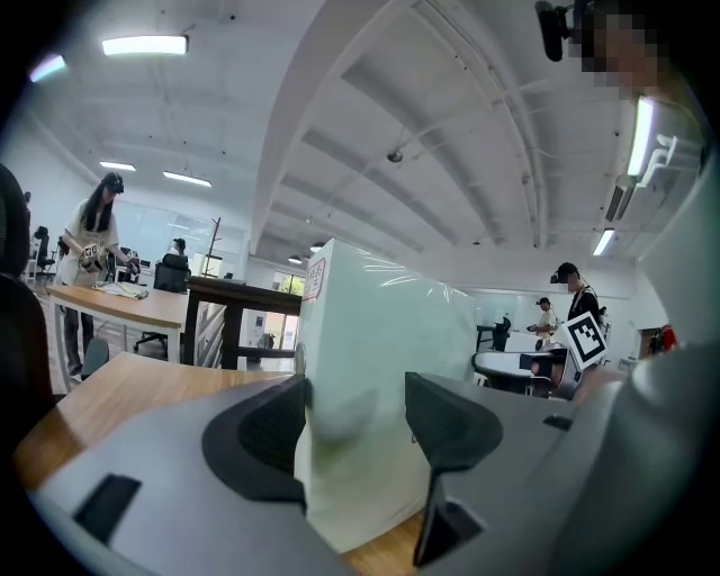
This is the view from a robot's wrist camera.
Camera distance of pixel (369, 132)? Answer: 2.216 m
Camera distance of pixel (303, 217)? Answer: 5.236 m
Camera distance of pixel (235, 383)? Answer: 0.384 m
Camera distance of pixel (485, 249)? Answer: 4.856 m
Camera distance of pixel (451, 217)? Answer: 4.197 m
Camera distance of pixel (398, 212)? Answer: 4.525 m
